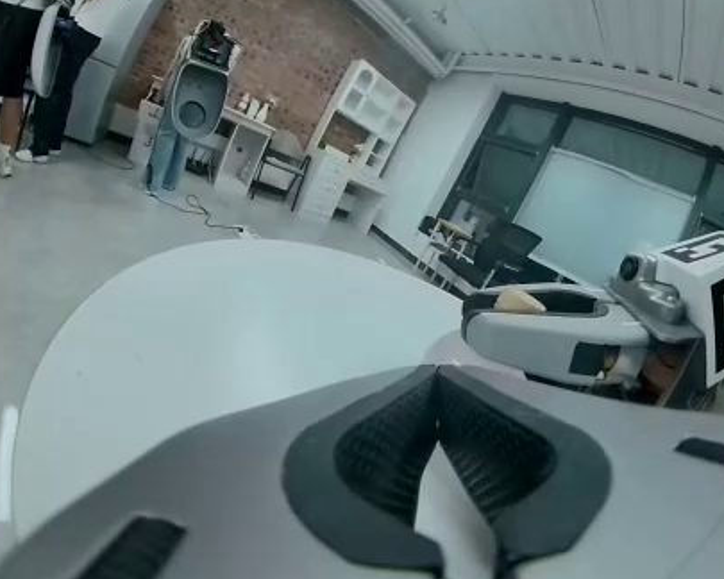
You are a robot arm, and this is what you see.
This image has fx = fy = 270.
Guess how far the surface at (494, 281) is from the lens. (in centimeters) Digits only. 201.9
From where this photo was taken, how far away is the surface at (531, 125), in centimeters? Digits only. 245.1
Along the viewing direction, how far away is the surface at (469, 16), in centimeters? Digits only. 191.3
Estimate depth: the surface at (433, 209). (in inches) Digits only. 129.5
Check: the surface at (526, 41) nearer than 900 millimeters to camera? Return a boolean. false
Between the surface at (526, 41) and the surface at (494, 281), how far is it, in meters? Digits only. 2.717
